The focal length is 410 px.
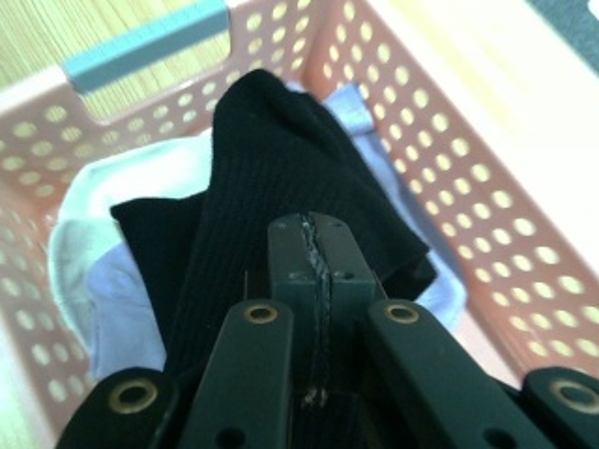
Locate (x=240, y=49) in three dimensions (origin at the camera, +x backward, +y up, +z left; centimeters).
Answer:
(-21.2, 9.2, 3.1)

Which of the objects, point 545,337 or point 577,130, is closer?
point 545,337

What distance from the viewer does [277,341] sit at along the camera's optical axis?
64mm

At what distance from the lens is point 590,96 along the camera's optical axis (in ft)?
0.976

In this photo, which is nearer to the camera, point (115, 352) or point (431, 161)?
point (115, 352)

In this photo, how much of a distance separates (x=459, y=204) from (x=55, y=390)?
198 millimetres

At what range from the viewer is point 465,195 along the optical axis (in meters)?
0.206

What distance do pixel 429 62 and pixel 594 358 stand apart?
0.496 feet

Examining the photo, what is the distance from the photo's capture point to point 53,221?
21.8 cm

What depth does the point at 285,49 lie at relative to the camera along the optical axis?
233 mm

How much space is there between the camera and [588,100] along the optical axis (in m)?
0.296

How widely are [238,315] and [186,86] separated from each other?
0.565 ft

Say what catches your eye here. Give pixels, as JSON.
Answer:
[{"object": "black ribbed sock", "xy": [276, 176]}]

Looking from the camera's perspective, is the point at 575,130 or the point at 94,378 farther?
the point at 575,130

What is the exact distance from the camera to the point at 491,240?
0.680 feet

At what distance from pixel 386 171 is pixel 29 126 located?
7.25 inches

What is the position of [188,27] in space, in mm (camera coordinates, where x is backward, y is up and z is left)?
(-180, 89, 50)

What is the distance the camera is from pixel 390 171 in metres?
0.241
